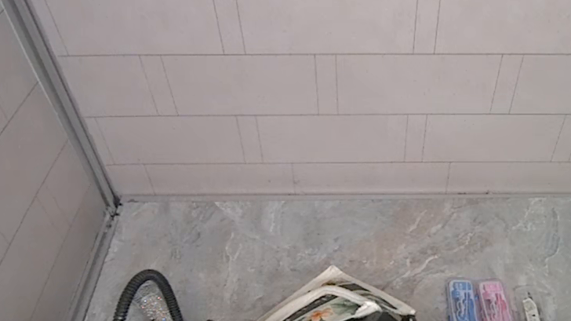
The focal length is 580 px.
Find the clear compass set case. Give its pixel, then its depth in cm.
(533, 317), 100.9 cm
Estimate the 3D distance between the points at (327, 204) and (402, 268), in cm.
22.2
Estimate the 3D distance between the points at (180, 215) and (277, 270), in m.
0.25
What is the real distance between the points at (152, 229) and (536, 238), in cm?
76.6
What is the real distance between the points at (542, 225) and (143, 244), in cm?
79.1
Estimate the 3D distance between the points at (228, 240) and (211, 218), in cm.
7.0
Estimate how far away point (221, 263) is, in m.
1.10
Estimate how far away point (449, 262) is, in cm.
111.0
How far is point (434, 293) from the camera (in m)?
1.06
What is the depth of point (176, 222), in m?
1.16
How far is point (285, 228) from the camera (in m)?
1.16
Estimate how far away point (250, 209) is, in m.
1.19
